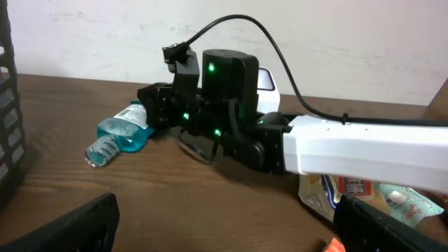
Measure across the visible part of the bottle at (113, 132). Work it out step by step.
Actual span ≈ 6.2 cm
Endpoints: (105, 119), (126, 151)
Apparent span = sqrt((126 - 105)^2 + (151 - 119)^2) = 38 px
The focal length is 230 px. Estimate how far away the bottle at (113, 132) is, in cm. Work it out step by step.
Depth = focal length * actual span / apparent span = 230 * 6.2 / 38 = 37.5 cm
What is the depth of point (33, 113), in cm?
39.9
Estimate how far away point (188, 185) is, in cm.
32.6
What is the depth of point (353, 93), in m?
0.757
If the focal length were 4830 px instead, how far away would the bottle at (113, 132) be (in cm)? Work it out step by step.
Depth = focal length * actual span / apparent span = 4830 * 6.2 / 38 = 788.1 cm
